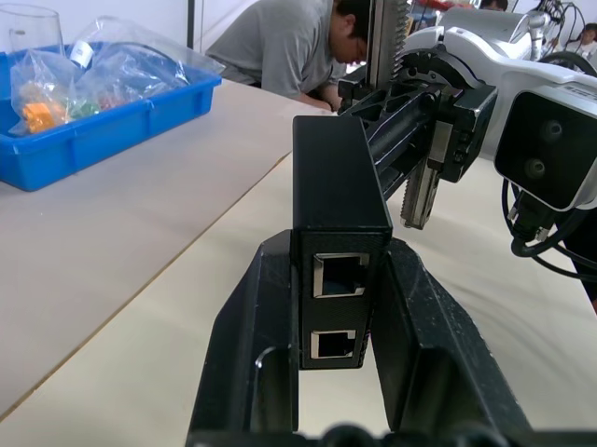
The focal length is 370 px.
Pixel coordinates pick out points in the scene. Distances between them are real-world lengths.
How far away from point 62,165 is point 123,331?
21.8 centimetres

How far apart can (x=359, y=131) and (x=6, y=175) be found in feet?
1.254

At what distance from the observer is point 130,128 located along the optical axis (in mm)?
440

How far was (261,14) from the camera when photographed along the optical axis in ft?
3.841

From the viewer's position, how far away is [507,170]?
0.503 ft

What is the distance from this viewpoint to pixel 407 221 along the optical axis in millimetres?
204

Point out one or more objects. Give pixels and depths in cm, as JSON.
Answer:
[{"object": "person", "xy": [290, 42], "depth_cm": 116.9}]

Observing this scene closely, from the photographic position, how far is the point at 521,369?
0.289m

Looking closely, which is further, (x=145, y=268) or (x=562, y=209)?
(x=145, y=268)

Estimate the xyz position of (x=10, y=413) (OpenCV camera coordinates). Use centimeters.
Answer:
(-15.8, 10.2, 19.7)

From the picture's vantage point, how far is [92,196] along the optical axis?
1.210 ft

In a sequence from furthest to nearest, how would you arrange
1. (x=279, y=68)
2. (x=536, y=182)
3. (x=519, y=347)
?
(x=279, y=68), (x=519, y=347), (x=536, y=182)

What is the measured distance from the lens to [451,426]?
0.062 metres

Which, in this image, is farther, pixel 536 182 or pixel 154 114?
pixel 154 114

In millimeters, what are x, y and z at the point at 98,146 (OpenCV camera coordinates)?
(-225, -88, 405)

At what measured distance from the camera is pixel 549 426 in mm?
253

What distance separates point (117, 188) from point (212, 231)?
12.0 cm
